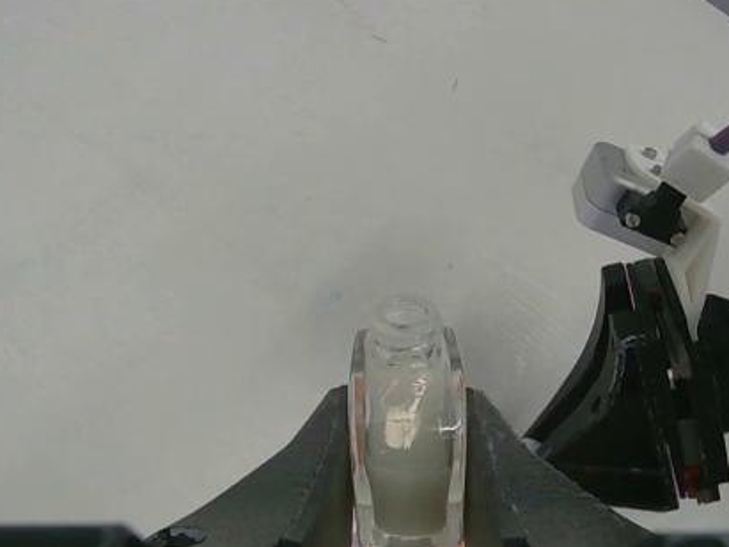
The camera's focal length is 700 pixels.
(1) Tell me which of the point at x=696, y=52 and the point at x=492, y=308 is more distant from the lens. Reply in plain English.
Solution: Of the point at x=696, y=52 and the point at x=492, y=308, the one sitting further away is the point at x=696, y=52.
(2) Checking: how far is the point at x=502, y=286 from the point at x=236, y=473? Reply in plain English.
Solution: The straight-line distance between the point at x=502, y=286 and the point at x=236, y=473 is 20.4 cm.
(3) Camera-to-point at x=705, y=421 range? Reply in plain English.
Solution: The point at x=705, y=421 sits 26.7 cm from the camera.
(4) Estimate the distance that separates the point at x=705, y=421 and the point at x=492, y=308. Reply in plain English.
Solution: The distance separating the point at x=705, y=421 and the point at x=492, y=308 is roughly 18.8 cm.
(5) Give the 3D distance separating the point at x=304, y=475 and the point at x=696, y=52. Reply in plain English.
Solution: From the point at x=304, y=475 to the point at x=696, y=52 it is 63.7 cm.
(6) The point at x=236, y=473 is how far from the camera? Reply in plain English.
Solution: The point at x=236, y=473 has a depth from the camera of 36.5 cm.
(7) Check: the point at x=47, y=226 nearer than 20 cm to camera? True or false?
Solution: false
